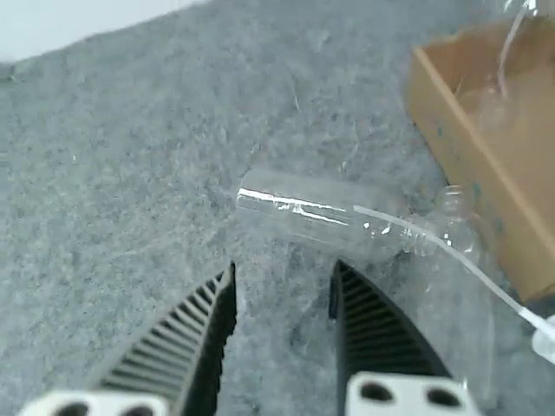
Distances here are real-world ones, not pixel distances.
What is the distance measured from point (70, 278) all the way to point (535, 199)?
28.9cm

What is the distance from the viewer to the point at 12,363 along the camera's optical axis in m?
0.238

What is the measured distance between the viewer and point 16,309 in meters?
0.253

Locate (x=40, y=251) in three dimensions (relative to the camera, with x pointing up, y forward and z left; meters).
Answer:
(-0.027, 0.269, 0.162)

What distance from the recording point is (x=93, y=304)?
244mm

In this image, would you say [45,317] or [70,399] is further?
[45,317]

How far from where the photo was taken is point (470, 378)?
0.619ft

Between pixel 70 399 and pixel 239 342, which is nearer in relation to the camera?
pixel 70 399

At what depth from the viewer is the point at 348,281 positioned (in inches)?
4.71

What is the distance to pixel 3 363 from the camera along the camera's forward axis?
0.238m

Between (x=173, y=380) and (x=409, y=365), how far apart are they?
0.049 meters

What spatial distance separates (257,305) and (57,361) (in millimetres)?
125

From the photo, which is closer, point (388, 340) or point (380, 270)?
point (388, 340)

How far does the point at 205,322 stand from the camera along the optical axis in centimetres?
9.8

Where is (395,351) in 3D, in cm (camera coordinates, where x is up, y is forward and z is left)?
(-3.1, 8.8, -2.6)

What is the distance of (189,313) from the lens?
0.333 feet

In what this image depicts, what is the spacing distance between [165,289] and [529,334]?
0.199 meters
